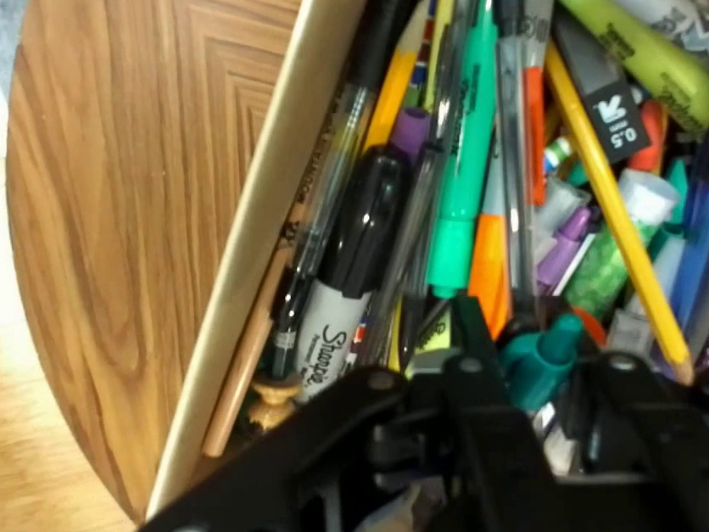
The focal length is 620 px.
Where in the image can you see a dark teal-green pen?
(542, 366)

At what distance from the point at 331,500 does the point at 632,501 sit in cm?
4.7

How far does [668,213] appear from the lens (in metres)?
0.206

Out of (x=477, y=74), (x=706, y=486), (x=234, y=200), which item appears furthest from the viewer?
(x=234, y=200)

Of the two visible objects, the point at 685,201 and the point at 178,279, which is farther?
the point at 178,279

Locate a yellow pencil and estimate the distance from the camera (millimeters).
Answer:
(616,210), 197 millimeters

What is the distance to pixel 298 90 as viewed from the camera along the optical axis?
14.9 centimetres

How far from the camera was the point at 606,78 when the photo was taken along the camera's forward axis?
0.197 meters

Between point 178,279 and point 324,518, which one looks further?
point 178,279

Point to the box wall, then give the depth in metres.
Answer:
[259, 201], 0.157 metres

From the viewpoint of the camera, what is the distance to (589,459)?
0.126 metres

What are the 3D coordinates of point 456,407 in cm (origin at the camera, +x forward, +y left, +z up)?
(10.6, -1.8, -2.4)

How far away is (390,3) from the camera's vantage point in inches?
7.16

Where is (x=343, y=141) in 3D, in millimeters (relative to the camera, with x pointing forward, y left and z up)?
(193, 3, 38)

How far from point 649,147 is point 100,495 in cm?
169.1

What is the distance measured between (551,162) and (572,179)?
1.3 cm

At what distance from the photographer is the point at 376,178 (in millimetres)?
188

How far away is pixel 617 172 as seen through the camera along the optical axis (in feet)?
0.692

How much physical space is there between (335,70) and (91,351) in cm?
18.6

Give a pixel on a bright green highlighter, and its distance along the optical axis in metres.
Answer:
(470, 134), 0.194 metres

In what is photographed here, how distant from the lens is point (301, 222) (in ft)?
0.653
